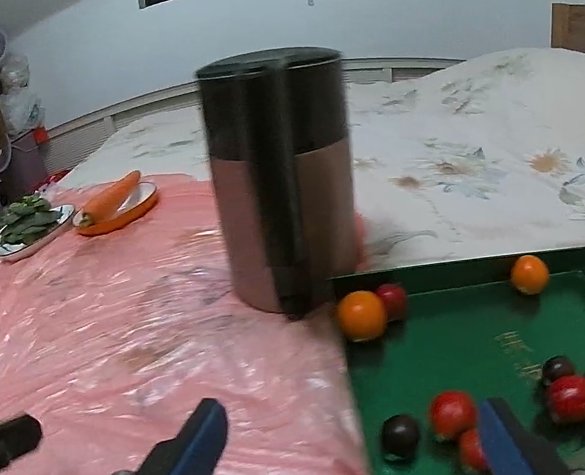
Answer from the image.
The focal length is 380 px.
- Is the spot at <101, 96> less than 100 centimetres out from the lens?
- No
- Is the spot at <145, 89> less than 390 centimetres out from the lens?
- Yes
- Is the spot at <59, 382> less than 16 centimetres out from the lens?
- No
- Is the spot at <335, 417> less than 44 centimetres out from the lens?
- Yes
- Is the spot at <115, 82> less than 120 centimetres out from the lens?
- No
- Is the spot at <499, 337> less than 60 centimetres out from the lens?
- Yes
